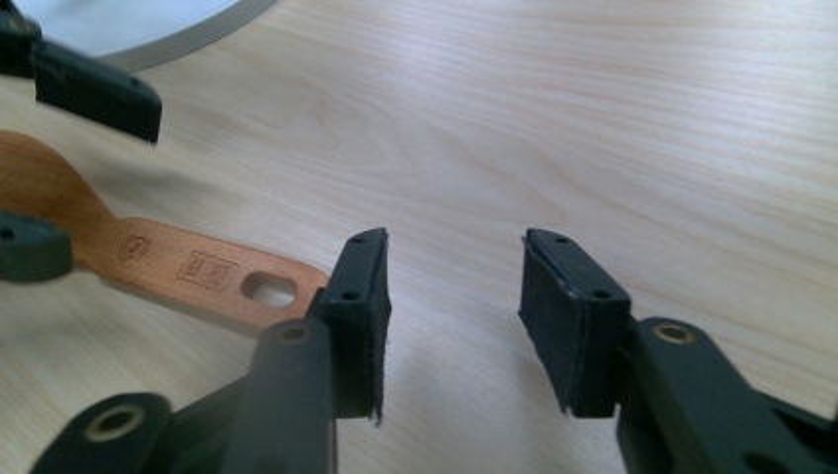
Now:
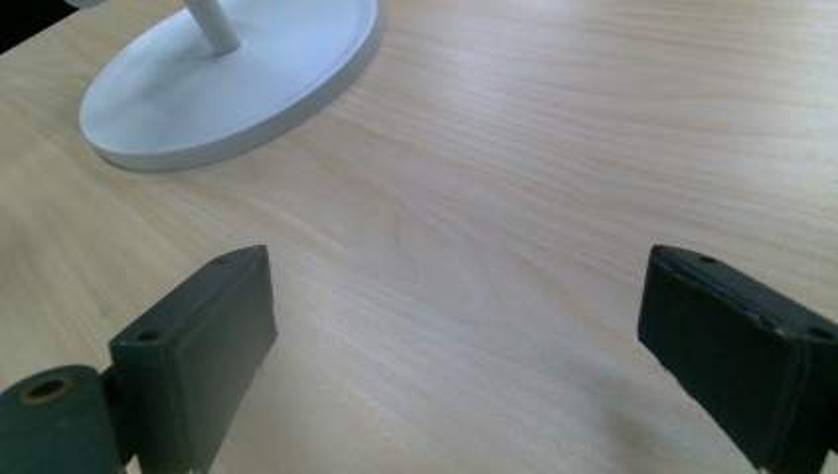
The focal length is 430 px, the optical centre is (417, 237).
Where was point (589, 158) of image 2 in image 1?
[497, 49]
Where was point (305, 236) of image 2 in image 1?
[235, 123]
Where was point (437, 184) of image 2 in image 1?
[361, 75]
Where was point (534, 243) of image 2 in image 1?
[445, 115]
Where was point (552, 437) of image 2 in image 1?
[452, 252]
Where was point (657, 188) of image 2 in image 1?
[551, 68]
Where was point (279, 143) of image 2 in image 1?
[210, 50]
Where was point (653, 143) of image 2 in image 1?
[551, 35]
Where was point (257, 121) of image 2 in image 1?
[186, 27]
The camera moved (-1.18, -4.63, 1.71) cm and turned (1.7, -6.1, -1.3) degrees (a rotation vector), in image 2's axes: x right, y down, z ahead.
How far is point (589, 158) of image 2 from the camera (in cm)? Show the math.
Match in image 1: (497, 49)
Lens distortion: small
With the camera's turn undone = (497, 49) rotated by (-1.7, 6.1, 1.3) degrees = (548, 62)
Parallax in y = 62 - 158 = -96 px
Pixels from centre = 62 - 237 = -175 px
Depth = (focal length * move down - pixels from centre * move ahead) / parallax = (430 * (-4.63) - (-175) * 1.71) / (-96) = (-1990.9 - (-299.25)) / (-96) = -1691.65 / (-96) = 17.6 cm
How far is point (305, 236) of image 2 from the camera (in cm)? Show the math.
Match in image 1: (235, 123)
Lens distortion: small
With the camera's turn undone = (235, 123) rotated by (-1.7, 6.1, 1.3) degrees = (290, 137)
Parallax in y = 137 - 236 = -99 px
Pixels from centre = 137 - 237 = -100 px
Depth = (focal length * move down - pixels from centre * move ahead) / parallax = (430 * (-4.63) - (-100) * 1.71) / (-99) = (-1990.9 - (-171)) / (-99) = -1819.9 / (-99) = 18.4 cm
